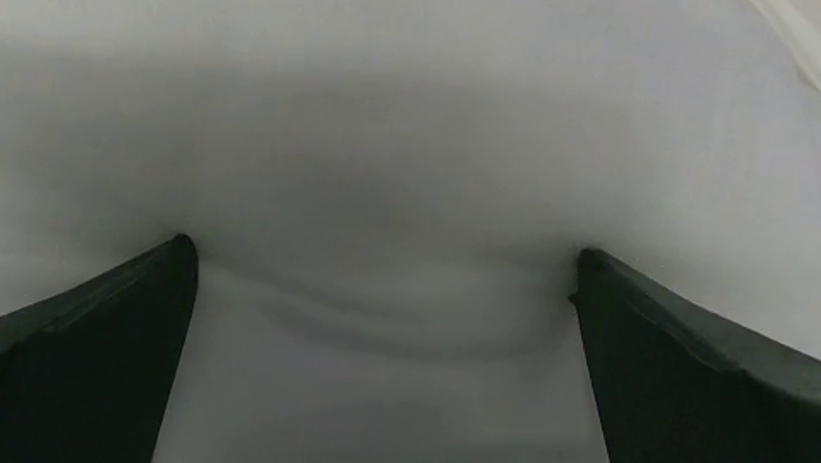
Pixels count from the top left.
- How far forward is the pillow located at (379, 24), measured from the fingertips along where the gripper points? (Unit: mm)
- Measured along the approach axis, the fingertips are short of the pillow located at (379, 24) by 32 millimetres.
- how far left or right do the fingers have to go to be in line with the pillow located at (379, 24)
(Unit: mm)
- Measured sideways from the fingers, the position of the pillow located at (379, 24) is 1 millimetre to the left.
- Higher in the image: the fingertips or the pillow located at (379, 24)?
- The pillow located at (379, 24) is higher in the image.
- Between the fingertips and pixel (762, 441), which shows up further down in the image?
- Pixel (762, 441) is further down in the image.
